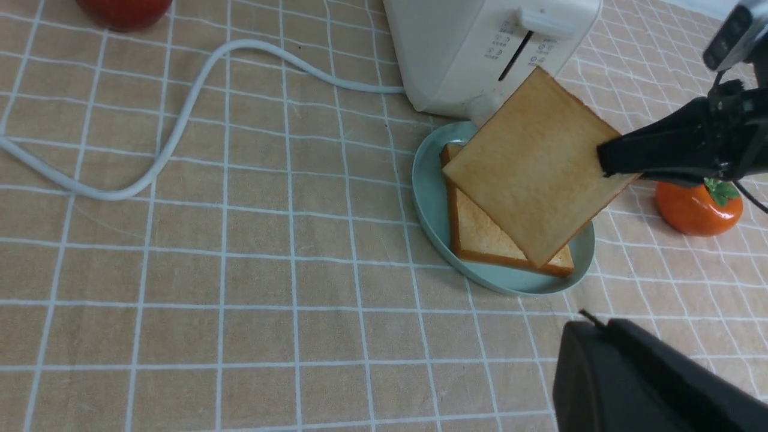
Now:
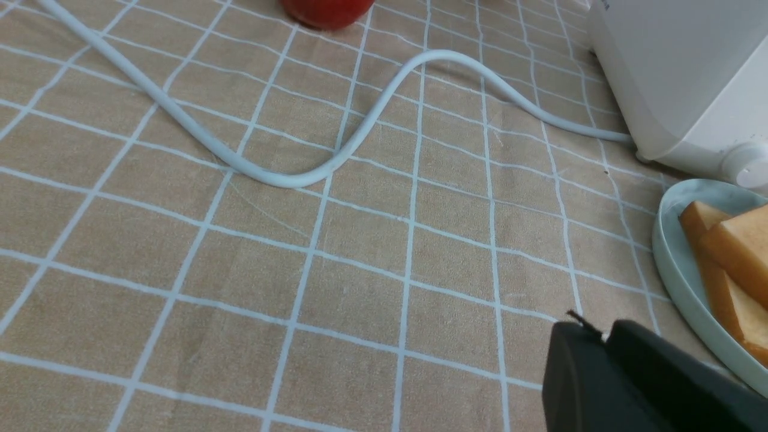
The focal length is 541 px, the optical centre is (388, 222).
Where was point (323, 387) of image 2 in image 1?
[168, 342]
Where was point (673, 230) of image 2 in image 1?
[431, 167]
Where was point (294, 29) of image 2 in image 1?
[104, 35]
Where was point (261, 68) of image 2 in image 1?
[81, 88]
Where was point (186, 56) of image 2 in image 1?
[12, 90]
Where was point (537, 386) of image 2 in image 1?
[318, 309]
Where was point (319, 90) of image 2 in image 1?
[136, 99]
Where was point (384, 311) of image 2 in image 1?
[208, 280]
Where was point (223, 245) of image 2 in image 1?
[79, 258]
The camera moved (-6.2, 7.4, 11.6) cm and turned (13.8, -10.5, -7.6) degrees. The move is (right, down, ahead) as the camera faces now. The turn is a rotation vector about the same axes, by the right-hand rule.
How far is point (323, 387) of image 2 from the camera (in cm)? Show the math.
In image 1: (168, 342)
Lens distortion: small
Corrected for the turn = (168, 342) rotated by (-13.8, 10.5, 7.6) degrees = (242, 452)
Shift in x = 242 − 323 = -81 px
Pixels from centre = 242 − 388 = -146 px
Depth = (focal length × move right − pixels from centre × move ahead) / shift = (541 × (-6.2) − (-146) × 11.6) / (-81) = (-3354.2 − (-1693.6)) / (-81) = -1660.6 / (-81) = 20.5 cm
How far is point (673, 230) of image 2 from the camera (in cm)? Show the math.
In image 1: (431, 167)
Lens distortion: small
Corrected for the turn = (431, 167) rotated by (-13.8, 10.5, 7.6) degrees = (533, 312)
Shift in x = 533 − 673 = -140 px
Pixels from centre = 533 − 388 = 145 px
Depth = (focal length × move right − pixels from centre × move ahead) / shift = (541 × (-6.2) − 145 × 11.6) / (-140) = (-3354.2 − 1682) / (-140) = -5036.2 / (-140) = 36.0 cm
